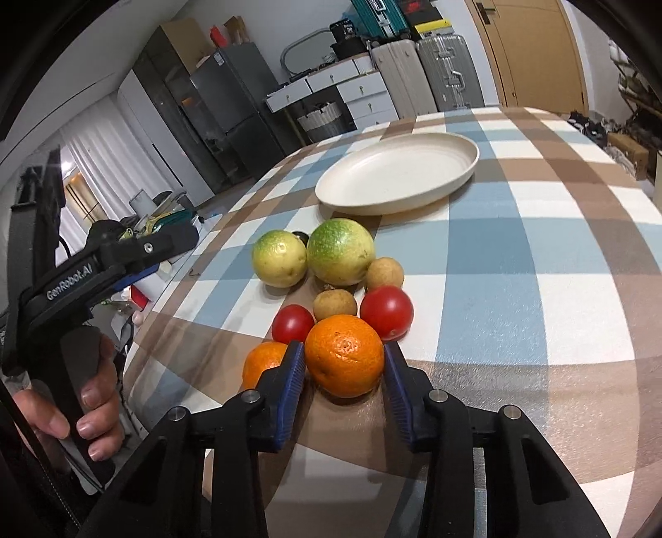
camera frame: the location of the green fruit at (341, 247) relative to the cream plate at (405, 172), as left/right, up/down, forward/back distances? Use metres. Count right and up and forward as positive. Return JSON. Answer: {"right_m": -0.077, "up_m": -0.113, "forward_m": -0.116}
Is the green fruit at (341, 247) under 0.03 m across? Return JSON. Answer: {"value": false}
